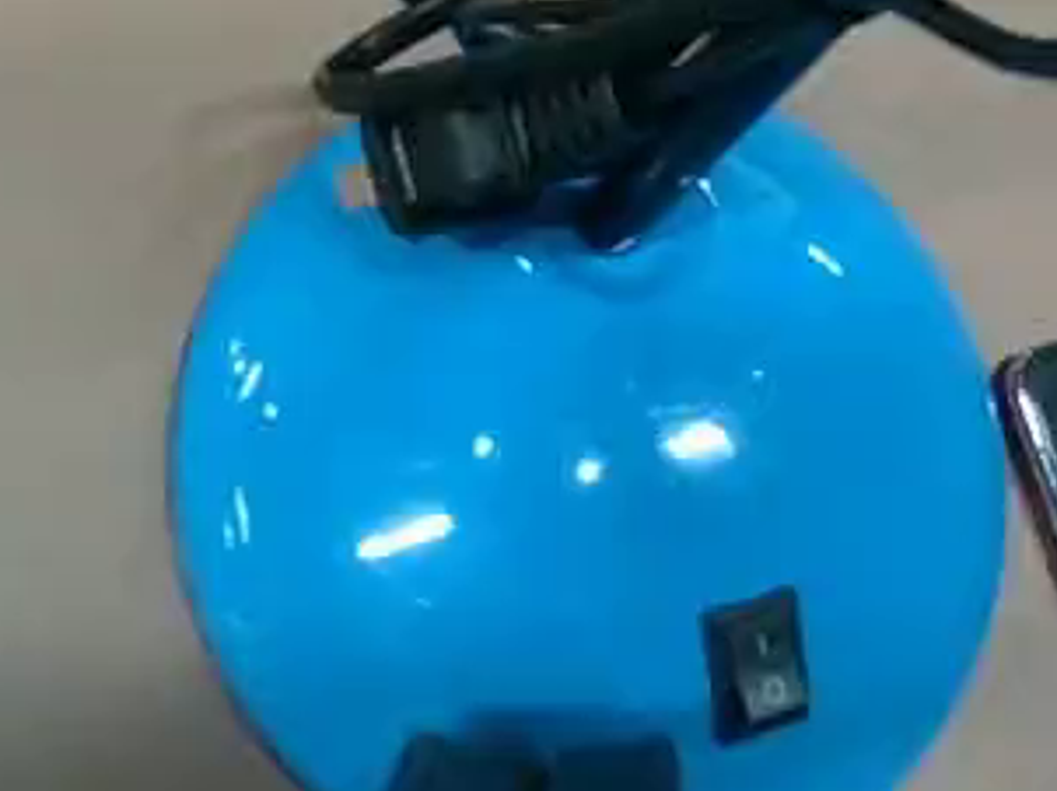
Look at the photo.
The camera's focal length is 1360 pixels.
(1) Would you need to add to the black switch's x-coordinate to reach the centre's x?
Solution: No.
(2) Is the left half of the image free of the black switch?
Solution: Yes.
